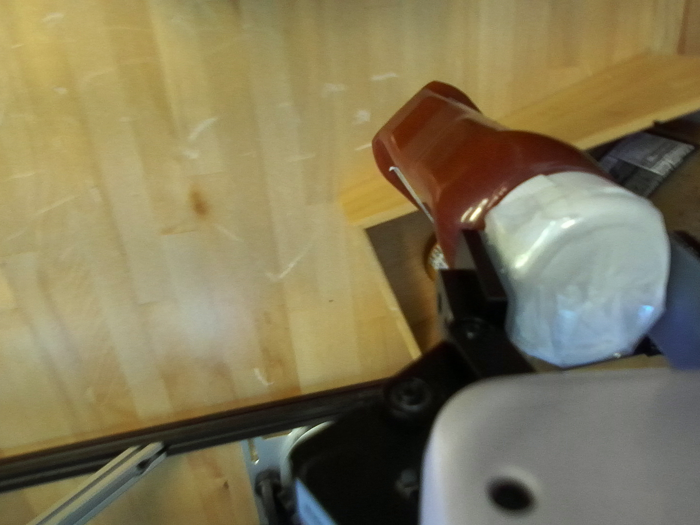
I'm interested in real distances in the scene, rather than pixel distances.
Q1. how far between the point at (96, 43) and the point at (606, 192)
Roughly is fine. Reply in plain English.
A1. The estimated distance from the point at (606, 192) to the point at (96, 43) is 0.33 metres.

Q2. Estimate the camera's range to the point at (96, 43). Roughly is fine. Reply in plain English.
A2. From the lens, the point at (96, 43) is about 0.33 metres away.

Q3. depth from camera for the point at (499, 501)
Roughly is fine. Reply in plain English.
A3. Relative to the camera, the point at (499, 501) sits at a depth of 0.07 metres.

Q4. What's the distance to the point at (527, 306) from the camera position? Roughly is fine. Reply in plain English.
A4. The distance between the lens and the point at (527, 306) is 0.14 metres.

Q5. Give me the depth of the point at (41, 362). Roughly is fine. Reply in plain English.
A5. The camera is separated from the point at (41, 362) by 0.42 metres.

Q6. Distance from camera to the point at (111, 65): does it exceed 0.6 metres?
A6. nope

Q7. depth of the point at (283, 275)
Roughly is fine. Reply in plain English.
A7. The depth of the point at (283, 275) is 0.42 metres.

